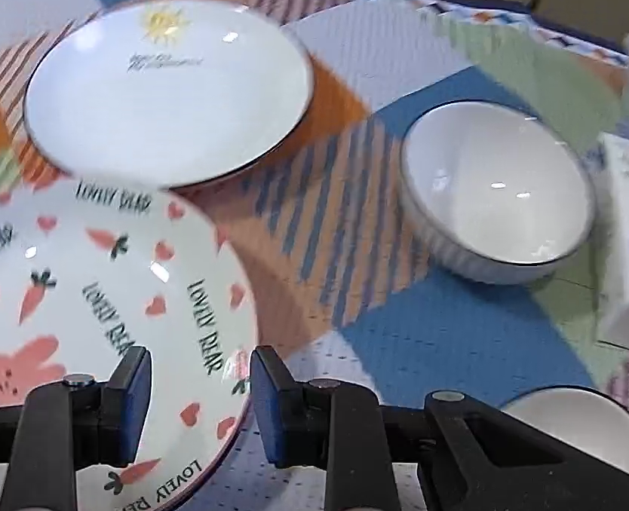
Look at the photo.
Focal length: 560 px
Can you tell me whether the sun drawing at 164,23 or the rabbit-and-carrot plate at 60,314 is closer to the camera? The rabbit-and-carrot plate.
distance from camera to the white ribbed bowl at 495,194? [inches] About 13.6 inches.
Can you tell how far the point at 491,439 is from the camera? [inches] About 3.4 inches.
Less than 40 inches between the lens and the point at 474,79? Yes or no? Yes.
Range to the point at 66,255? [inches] About 11.6 inches.
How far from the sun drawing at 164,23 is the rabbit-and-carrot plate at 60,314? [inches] About 10.4 inches.
